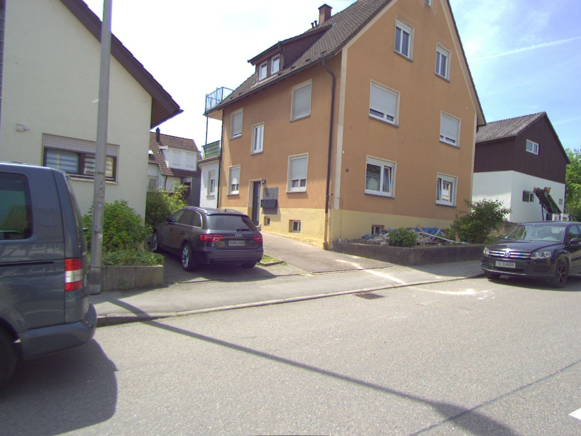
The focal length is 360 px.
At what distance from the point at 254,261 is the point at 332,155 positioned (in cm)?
508

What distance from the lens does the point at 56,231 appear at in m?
3.18

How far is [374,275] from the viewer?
8.84m

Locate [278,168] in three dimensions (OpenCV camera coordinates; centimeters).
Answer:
(-53, -204, 1529)

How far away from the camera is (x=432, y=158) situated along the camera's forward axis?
16.5 metres

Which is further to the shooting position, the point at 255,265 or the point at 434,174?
the point at 434,174

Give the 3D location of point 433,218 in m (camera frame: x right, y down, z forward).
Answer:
(6.67, 0.02, 16.70)

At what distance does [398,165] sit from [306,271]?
26.6ft

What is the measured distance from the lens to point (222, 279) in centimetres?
757

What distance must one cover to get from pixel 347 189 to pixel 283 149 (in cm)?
356

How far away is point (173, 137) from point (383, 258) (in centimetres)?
3578

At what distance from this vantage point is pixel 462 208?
1513 cm

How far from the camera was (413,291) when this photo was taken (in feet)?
25.1

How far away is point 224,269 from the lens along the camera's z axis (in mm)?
8446

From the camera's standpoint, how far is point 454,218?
50.3 ft

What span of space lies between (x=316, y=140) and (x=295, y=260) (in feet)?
16.9

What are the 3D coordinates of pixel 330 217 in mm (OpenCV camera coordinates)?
(1429, -6, 12698)

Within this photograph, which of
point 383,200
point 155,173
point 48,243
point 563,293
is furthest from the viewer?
point 155,173

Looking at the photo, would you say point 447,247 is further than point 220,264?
Yes

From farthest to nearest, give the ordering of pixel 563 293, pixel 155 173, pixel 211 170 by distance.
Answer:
pixel 155 173, pixel 211 170, pixel 563 293

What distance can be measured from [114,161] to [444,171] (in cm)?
1434

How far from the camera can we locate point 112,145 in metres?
9.66

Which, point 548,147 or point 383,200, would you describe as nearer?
point 383,200
